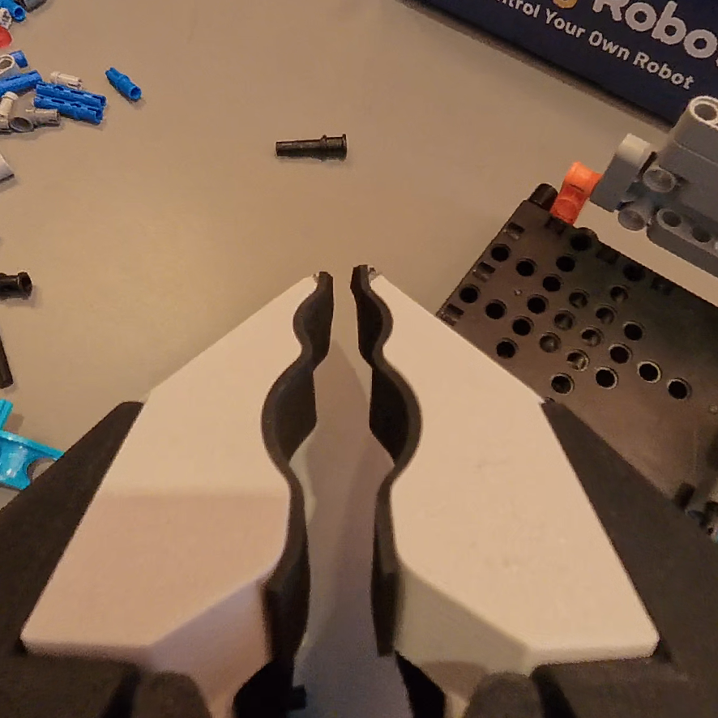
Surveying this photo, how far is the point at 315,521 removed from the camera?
0.569 ft

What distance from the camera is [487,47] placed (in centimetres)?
24.3

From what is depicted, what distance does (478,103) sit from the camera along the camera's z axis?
0.763 ft

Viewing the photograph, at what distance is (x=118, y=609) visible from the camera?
0.07 meters

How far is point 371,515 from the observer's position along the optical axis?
0.17m

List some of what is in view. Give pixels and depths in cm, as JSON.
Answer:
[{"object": "grey worktop", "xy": [238, 0], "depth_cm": 24.9}]

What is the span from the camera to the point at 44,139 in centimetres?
21.9

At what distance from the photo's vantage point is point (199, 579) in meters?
0.07

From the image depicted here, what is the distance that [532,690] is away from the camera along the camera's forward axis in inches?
2.39
